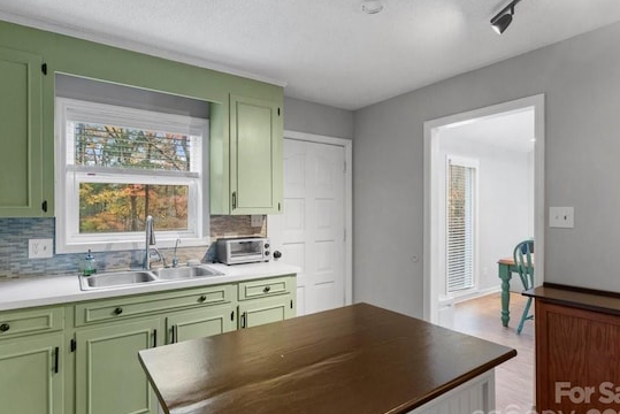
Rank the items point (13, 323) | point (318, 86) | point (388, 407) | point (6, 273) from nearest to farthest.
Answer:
point (388, 407) < point (13, 323) < point (6, 273) < point (318, 86)

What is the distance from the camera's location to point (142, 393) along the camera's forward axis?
86.4 inches

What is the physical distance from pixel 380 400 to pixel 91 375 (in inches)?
71.6

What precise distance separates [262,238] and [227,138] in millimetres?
939

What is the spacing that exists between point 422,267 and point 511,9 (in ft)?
7.11

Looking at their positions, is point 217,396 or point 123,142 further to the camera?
point 123,142

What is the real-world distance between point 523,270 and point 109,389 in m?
4.00

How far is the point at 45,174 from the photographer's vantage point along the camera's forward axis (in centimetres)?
211

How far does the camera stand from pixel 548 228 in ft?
7.94

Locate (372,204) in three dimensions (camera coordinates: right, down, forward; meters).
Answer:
(0.66, -0.03, 3.83)

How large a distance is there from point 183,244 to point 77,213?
0.76 meters

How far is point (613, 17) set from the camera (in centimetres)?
208

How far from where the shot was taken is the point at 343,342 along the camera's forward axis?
1412 millimetres

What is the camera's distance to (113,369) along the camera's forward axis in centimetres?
209

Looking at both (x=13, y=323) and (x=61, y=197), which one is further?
(x=61, y=197)

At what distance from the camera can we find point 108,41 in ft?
7.45

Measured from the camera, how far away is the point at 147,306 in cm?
218

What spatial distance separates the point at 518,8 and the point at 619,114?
879 millimetres

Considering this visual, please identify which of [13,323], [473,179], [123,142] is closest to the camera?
[13,323]

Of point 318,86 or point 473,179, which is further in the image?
point 473,179

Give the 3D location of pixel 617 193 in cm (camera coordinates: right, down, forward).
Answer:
(180, -8, 212)

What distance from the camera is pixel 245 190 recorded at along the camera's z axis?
2.91 m

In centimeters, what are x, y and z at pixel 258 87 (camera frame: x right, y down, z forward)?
(-43, -99, 297)
